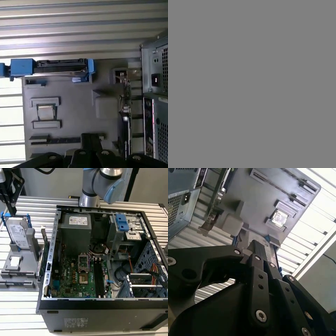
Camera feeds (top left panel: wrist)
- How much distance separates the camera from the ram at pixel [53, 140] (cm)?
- Its depth is about 36.6 centimeters.
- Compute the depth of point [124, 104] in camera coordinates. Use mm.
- Depth: 312 millimeters.
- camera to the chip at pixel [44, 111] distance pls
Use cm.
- Estimated at 36.3 centimeters.
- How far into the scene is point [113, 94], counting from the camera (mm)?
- That's 378 millimeters.
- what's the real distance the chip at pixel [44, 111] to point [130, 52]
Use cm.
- 21.3 centimeters or so.
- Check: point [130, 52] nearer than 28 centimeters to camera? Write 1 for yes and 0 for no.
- 0
